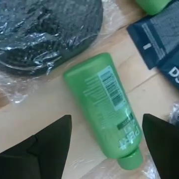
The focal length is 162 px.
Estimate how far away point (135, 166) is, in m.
0.134
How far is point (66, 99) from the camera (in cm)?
13.0
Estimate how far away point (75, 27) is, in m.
0.117
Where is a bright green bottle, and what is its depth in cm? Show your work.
Pixel: (106, 112)
Opposite edges: (88, 123), (130, 105)
Size in the image = √((130 − 88)² + (123 − 105)²) = 46 px
Physical size ≈ 3.5 cm
Distance from the camera = focal length × physical size ÷ size in the image = 162 × 3.5 ÷ 46 = 12.3 cm
